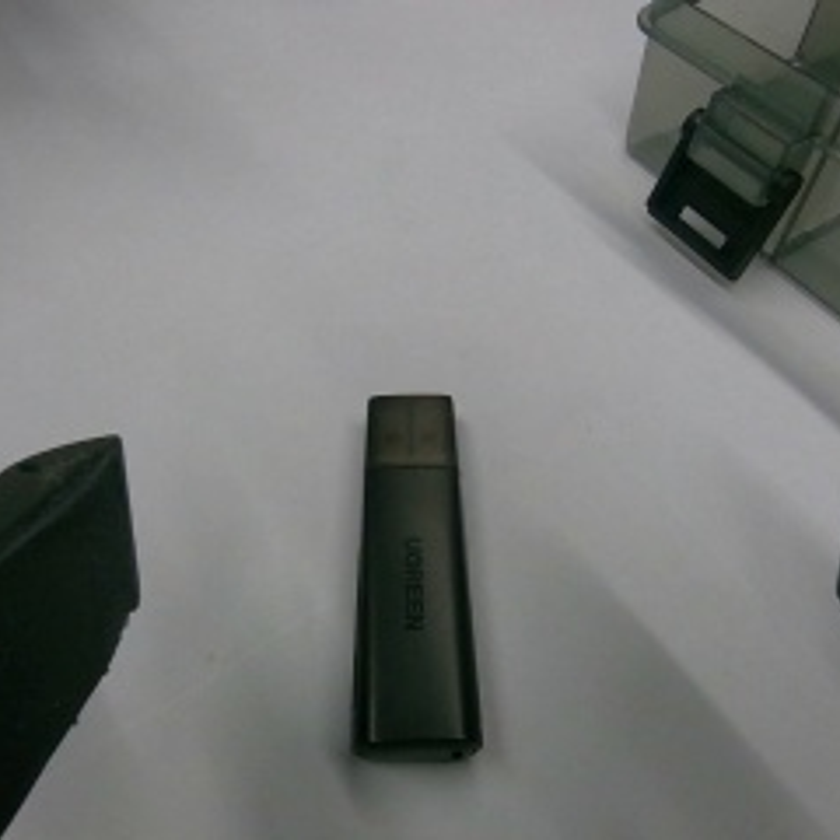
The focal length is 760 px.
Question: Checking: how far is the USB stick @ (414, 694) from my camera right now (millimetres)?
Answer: 107 mm

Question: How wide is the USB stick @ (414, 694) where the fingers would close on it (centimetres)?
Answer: 1.6 cm

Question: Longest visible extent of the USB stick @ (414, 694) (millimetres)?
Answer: 60 mm

